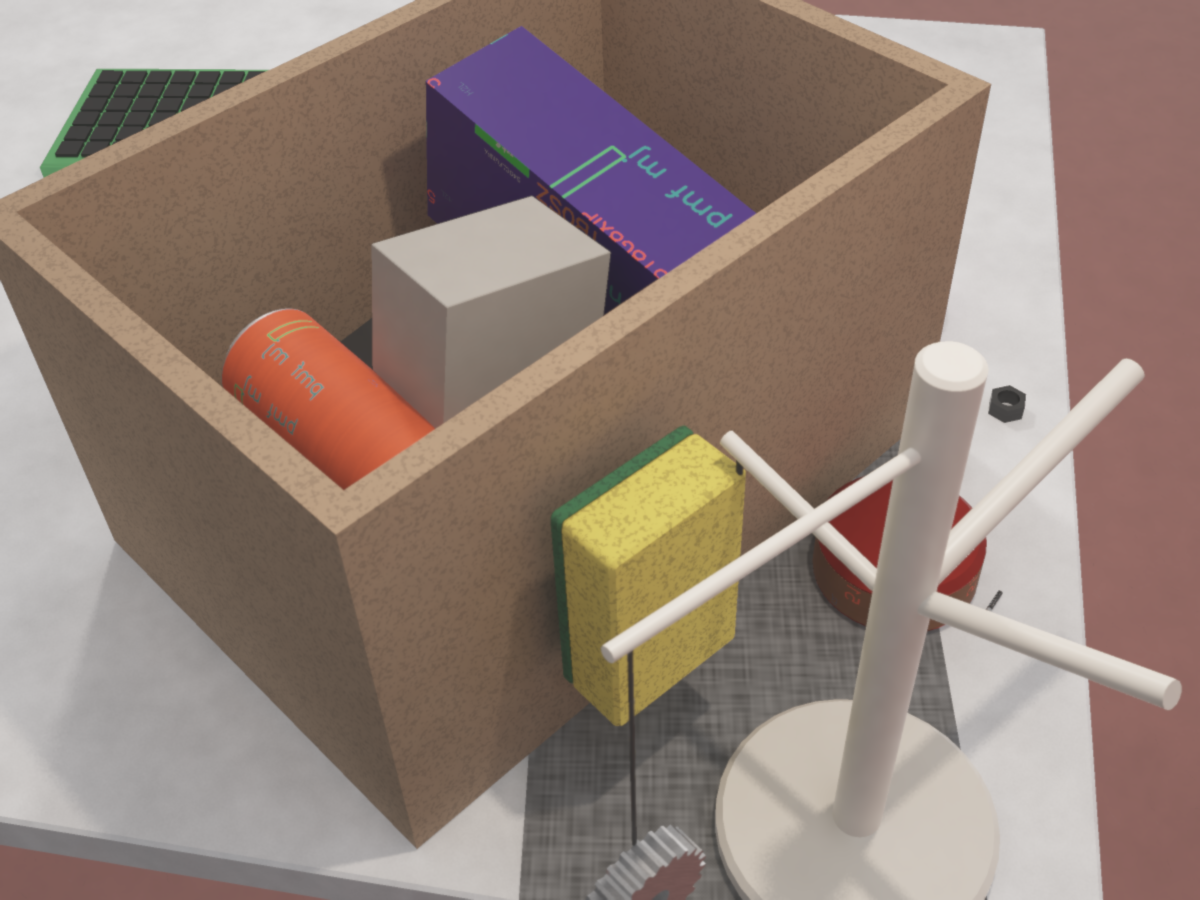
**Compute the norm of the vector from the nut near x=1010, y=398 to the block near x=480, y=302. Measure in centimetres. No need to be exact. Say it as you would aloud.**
Thirty-eight centimetres

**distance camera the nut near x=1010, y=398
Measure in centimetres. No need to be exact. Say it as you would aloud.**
Eighty-one centimetres

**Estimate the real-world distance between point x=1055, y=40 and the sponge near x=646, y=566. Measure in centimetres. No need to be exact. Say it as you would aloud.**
Two hundred sixty-one centimetres

